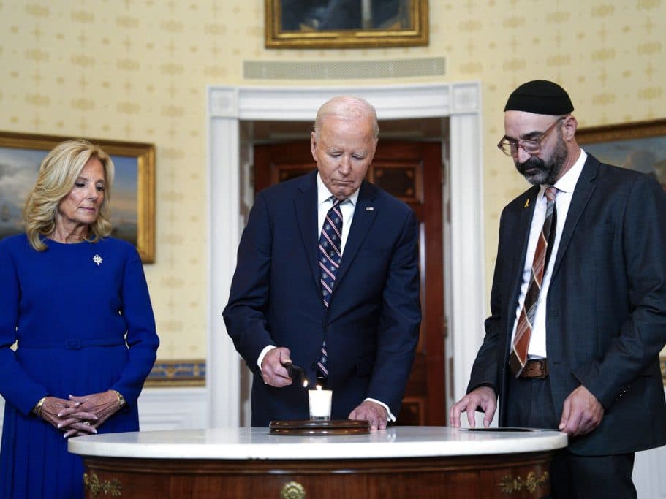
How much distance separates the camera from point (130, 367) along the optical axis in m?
3.71

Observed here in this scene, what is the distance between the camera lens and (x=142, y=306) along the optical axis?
3.85 meters

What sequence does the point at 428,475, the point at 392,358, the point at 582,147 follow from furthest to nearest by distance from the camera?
the point at 582,147, the point at 392,358, the point at 428,475

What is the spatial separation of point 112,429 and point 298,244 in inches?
39.2

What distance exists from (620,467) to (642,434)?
0.41 feet

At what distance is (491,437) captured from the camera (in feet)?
8.53

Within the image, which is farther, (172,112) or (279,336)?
(172,112)

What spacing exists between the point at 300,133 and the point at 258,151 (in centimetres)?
37

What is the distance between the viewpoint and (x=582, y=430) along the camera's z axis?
9.61 ft

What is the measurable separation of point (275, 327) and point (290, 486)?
113 cm

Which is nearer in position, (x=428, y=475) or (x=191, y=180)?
(x=428, y=475)

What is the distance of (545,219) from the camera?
3267mm

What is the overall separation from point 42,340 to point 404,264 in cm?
138

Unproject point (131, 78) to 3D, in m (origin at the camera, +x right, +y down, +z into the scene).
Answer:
(-1.37, -1.17, 6.67)

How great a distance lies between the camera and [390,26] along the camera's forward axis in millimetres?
6914

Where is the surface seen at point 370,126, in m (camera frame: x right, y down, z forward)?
(0.13, -0.43, 3.42)

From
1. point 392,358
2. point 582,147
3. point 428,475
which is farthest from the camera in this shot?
point 582,147

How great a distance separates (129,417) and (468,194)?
3.64m

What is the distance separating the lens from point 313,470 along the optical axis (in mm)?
2373

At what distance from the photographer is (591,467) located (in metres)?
3.00

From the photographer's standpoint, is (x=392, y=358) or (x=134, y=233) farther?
(x=134, y=233)

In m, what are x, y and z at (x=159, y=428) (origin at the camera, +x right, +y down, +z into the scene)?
(-1.14, 1.18, 6.45)

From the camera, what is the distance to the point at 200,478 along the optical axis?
2416mm
